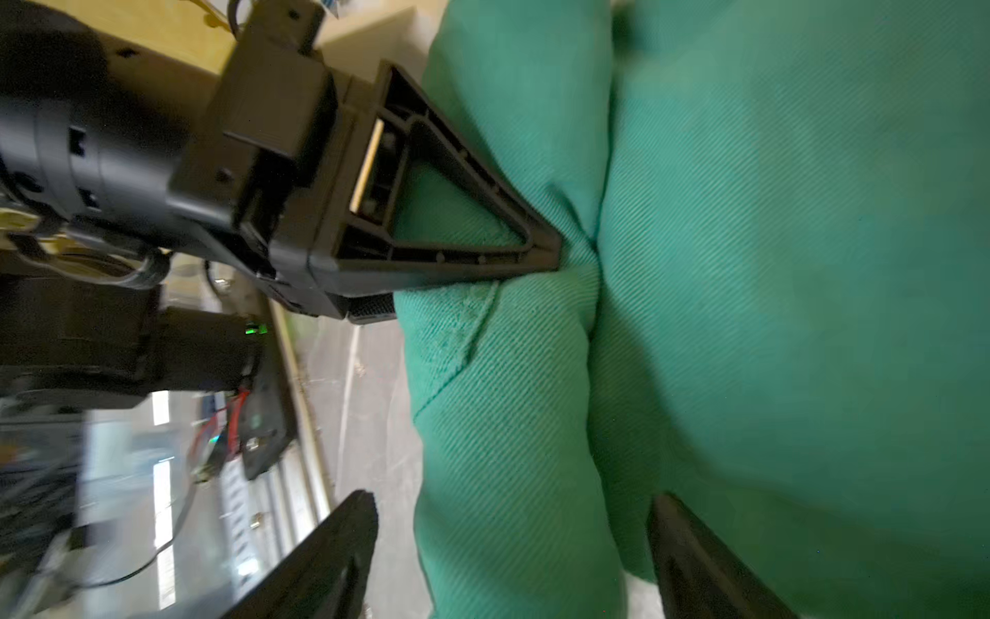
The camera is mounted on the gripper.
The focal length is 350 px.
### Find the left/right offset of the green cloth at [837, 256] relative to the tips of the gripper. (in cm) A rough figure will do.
right by 9 cm

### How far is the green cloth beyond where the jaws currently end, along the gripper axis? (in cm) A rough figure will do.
approx. 3 cm

